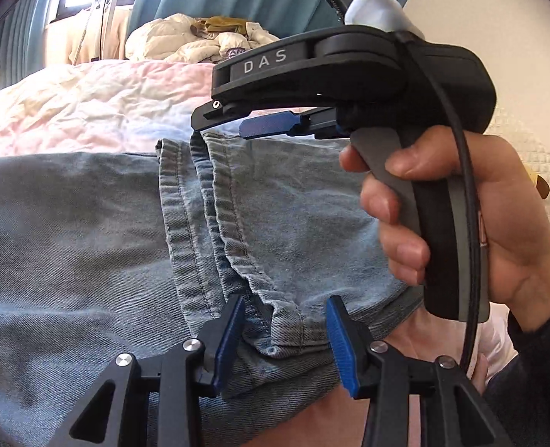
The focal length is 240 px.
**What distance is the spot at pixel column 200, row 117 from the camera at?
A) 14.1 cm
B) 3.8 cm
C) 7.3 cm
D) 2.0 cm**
A

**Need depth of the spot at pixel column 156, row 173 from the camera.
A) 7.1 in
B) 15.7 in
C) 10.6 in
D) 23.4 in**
A

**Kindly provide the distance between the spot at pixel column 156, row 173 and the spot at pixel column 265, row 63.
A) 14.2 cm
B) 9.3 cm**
A

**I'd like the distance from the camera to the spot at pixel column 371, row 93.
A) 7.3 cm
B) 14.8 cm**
A

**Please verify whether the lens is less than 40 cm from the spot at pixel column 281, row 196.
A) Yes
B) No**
A

